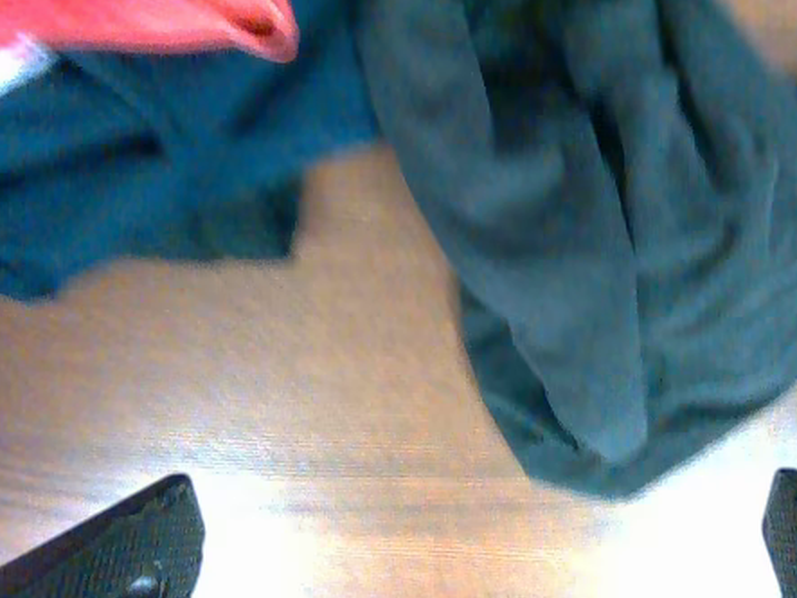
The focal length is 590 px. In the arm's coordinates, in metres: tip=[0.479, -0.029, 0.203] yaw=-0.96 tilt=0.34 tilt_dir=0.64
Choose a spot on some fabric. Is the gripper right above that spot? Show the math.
Fabric: at (116, 9)
Going straight down, the gripper lands at: (490, 314)
Error right in the picture ≈ -0.126 m
Error up in the picture ≈ 0.115 m
Picture right, in the arm's axes = (cos(yaw), sin(yaw)) = (cos(-0.96), sin(-0.96)) = (0.574, -0.819)
Picture up, in the arm's axes = (-sin(yaw), cos(yaw)) = (0.819, 0.574)
Move = error right * picture right + error up * picture up = -0.126 * (0.574, -0.819) + 0.115 * (0.819, 0.574) = (0.022, 0.169) m
Goal = tip + move = (0.479, -0.029) + (0.022, 0.169) = (0.501, 0.140) m
Distance to move = sqrt(0.022^2 + 0.169^2) = 0.170 m
Lined up (within 0.02 m)? 0.170 >= 0.02, so no
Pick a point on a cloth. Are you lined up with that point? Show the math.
Cloth: at (99, 168)
Going straight down, the gripper lands at: (490, 314)
Error right in the picture ≈ -0.157 m
Error up in the picture ≈ 0.066 m
Picture right, in the arm's axes = (cos(yaw), sin(yaw)) = (cos(-0.96), sin(-0.96)) = (0.574, -0.819)
Picture up, in the arm's axes = (-sin(yaw), cos(yaw)) = (0.819, 0.574)
Move = error right * picture right + error up * picture up = -0.157 * (0.574, -0.819) + 0.066 * (0.819, 0.574) = (-0.036, 0.166) m
Goal = tip + move = (0.479, -0.029) + (-0.036, 0.166) = (0.443, 0.137) m
Distance to move = sqrt((-0.036)^2 + 0.166^2) = 0.170 m
Lined up (within 0.02 m)? 0.170 >= 0.02, so no
